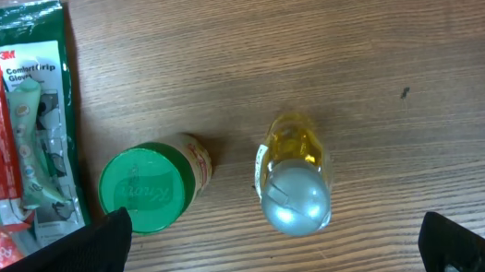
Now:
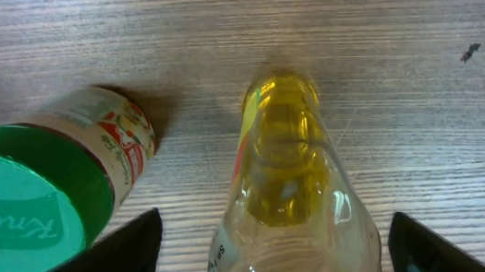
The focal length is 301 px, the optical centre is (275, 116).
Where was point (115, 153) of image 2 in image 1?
[195, 161]
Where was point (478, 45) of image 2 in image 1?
[408, 88]
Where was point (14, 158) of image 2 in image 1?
[155, 151]
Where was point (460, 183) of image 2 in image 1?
[427, 185]
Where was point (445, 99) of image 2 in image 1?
[397, 124]
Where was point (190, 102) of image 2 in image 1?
[234, 140]
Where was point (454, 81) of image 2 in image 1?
[400, 112]
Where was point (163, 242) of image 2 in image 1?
[214, 252]
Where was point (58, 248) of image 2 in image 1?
[168, 207]
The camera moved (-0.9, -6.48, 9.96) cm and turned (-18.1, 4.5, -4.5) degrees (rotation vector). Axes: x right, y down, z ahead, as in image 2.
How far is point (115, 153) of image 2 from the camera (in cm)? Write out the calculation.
Same point in image 1: (195, 161)
Lens distortion: small
With the camera's turn undone = (195, 161) rotated by (18.1, -4.5, 4.5) degrees = (169, 57)
Disparity in y = 57 - 153 = -96 px
Pixels from centre = 57 - 116 = -59 px
Depth = (focal length * move down - pixels from centre * move ahead) / disparity = (301 * (-6.48) - (-59) * 9.96) / (-96) = (-1950.48 - (-587.64)) / (-96) = -1362.84 / (-96) = 14.2 cm
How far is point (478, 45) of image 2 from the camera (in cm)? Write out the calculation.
Same point in image 1: (408, 88)
Lens distortion: small
With the camera's turn undone = (408, 88) rotated by (18.1, -4.5, 4.5) degrees = (395, -1)
Disparity in x = 395 - 478 = -83 px
Pixels from centre = 395 - 275 = 120 px
Depth = (focal length * move right - pixels from centre * move ahead) / disparity = (301 * (-0.9) - 120 * 9.96) / (-83) = (-270.9 - 1195.2) / (-83) = -1466.1 / (-83) = 17.7 cm
